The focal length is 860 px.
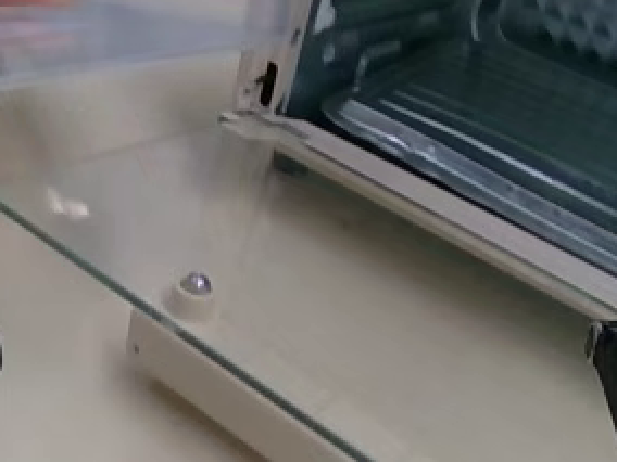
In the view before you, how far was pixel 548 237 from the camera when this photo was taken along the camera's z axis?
329 millimetres

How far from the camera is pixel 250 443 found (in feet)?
0.780

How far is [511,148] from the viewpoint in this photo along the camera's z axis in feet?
1.294

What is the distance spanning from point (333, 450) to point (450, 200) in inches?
5.44

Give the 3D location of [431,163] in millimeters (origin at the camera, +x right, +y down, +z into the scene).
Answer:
(51, -28, 366)

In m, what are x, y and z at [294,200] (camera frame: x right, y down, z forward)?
(-0.007, -0.013, 0.389)

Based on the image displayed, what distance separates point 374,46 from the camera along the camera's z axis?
15.79 inches

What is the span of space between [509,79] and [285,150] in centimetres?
16.3

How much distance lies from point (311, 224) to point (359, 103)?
6.0cm

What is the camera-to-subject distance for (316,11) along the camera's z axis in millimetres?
349

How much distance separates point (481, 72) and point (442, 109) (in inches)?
2.45

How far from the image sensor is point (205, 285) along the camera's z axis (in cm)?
24.6

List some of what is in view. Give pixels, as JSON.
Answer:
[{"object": "wire rack", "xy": [600, 176]}]

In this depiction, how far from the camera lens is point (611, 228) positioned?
346 millimetres

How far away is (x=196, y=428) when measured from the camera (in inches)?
9.90
